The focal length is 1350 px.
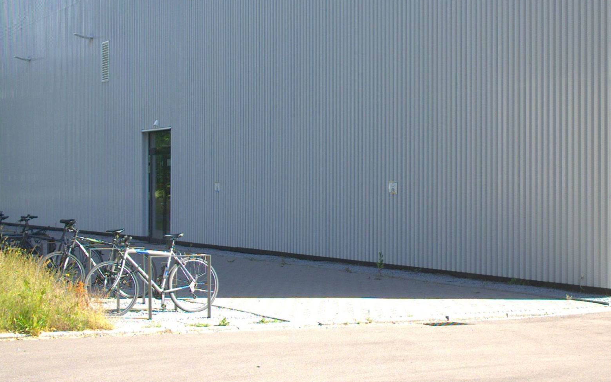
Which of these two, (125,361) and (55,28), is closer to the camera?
(125,361)

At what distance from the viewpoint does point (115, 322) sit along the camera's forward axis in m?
14.6

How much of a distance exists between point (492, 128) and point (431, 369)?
10.5 meters

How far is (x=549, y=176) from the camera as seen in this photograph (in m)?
19.8

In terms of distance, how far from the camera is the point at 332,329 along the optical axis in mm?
15233

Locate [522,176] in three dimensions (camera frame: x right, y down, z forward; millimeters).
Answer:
(3287, -213, 20342)

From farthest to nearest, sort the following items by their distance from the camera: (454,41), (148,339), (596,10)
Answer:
(454,41) > (596,10) > (148,339)

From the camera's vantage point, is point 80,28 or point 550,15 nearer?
point 550,15

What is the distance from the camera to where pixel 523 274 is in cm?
2029

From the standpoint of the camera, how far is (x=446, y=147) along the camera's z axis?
22.4 m

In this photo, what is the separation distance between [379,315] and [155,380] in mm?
6120

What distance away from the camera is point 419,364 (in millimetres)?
11577

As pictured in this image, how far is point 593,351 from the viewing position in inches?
509

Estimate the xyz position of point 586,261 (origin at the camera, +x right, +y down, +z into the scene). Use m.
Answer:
(3.95, 0.98, 18.94)

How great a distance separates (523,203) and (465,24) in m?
3.32

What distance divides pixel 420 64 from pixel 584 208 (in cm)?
522

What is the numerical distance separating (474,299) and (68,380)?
9.18 metres

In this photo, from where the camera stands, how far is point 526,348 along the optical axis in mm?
13080

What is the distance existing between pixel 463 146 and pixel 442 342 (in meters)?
8.72

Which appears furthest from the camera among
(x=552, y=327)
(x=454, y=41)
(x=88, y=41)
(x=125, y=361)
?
(x=88, y=41)

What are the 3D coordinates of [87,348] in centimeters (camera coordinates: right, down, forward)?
(-209, 150, 1294)

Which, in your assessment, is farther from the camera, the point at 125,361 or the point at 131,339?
the point at 131,339

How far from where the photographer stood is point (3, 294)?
14388 millimetres
